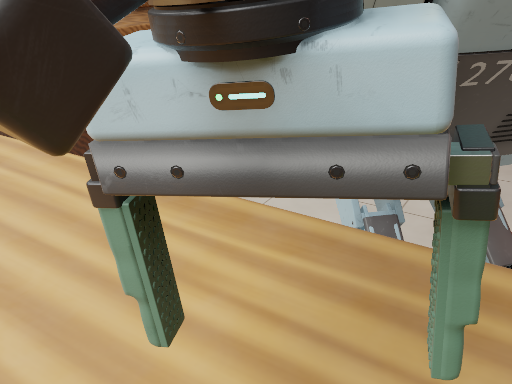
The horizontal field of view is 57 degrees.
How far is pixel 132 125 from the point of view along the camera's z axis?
144 mm

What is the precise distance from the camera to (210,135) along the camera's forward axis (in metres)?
0.140

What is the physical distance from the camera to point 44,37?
6.8cm

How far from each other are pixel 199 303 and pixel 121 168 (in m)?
0.220

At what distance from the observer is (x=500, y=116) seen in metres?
0.679

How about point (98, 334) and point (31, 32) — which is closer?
point (31, 32)

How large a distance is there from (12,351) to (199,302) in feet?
0.425

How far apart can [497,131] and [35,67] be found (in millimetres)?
762

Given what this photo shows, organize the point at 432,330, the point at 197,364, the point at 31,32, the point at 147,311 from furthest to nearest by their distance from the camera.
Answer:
the point at 197,364, the point at 147,311, the point at 432,330, the point at 31,32

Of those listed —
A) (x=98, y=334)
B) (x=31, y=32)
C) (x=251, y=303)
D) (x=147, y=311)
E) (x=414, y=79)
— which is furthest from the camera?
(x=251, y=303)

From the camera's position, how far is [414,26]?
11.4 centimetres

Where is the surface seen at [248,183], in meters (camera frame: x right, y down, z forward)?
(-0.002, -0.003, 0.144)

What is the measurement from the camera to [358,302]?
349 millimetres

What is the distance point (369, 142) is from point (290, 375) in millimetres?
205

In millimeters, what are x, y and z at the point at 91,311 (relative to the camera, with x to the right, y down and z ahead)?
(-123, 89, 349)

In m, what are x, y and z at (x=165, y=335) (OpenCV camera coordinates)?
(-0.040, 0.064, 0.208)

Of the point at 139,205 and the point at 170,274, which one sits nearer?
the point at 139,205

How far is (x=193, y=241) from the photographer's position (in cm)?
43.5

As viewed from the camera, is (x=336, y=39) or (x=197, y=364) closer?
(x=336, y=39)

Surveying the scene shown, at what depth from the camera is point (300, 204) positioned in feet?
7.522

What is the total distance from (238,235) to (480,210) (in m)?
0.317

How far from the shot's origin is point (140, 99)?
0.139 meters

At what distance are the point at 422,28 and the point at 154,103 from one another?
76mm
